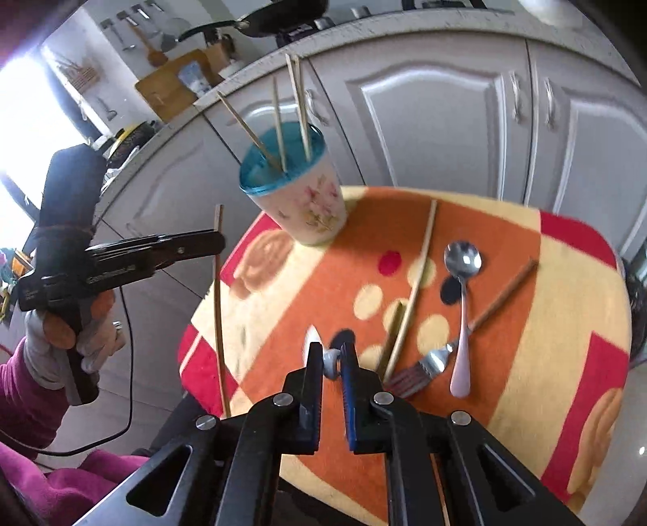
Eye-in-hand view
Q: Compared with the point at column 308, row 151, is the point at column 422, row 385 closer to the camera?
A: Yep.
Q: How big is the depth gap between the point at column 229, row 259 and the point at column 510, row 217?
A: 17.6cm.
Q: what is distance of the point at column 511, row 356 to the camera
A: 17.5cm.
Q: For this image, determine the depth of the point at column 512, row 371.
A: 16.8cm.
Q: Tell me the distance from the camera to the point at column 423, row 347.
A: 21.8cm.
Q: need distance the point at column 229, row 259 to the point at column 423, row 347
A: 34.5cm.
